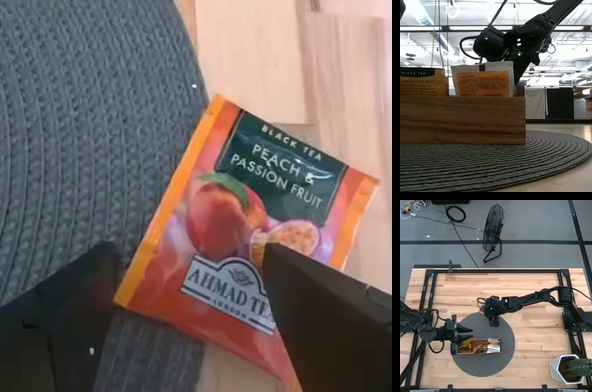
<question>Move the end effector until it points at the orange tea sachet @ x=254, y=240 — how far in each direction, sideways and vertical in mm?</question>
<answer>20 mm right / 4 mm up</answer>
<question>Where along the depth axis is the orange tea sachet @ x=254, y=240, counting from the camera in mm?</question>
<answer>111 mm</answer>
